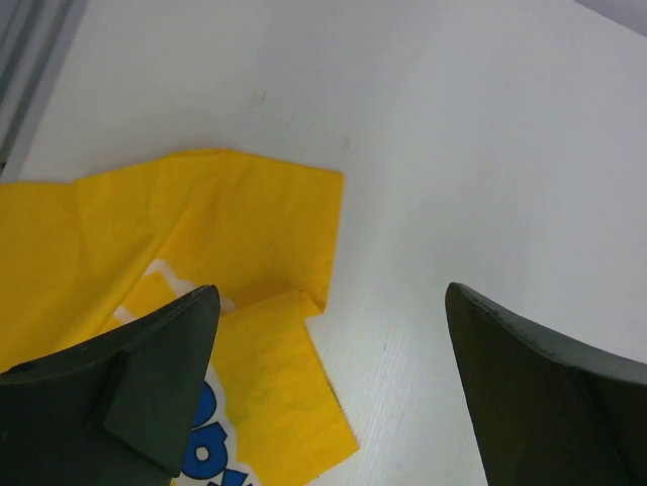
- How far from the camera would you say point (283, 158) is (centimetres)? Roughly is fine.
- Around 37 centimetres
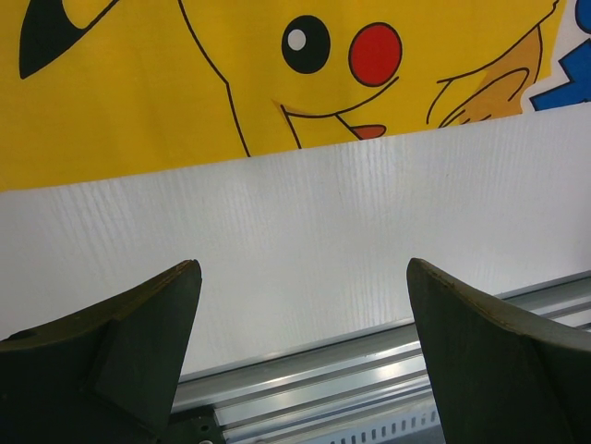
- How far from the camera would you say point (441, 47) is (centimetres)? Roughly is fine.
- Around 22 centimetres
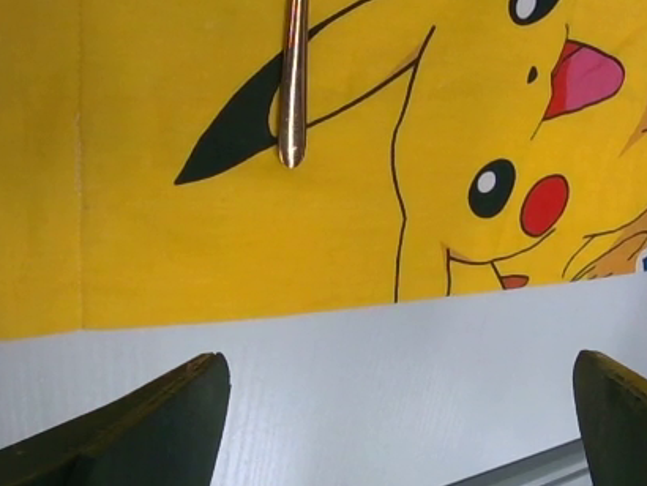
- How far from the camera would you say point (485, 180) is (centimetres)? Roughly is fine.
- Around 29 centimetres
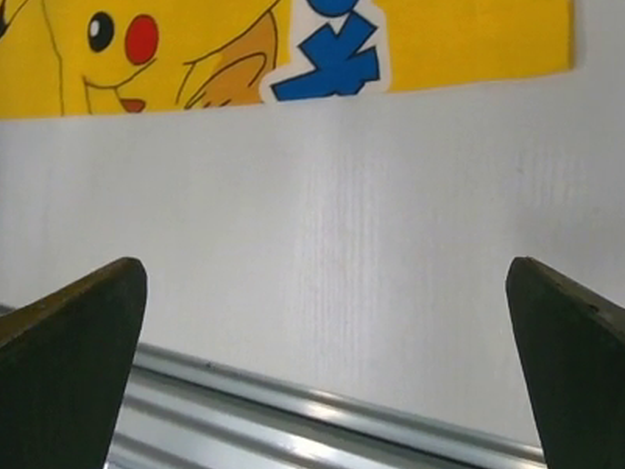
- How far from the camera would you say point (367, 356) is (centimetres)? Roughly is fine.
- Around 33 centimetres
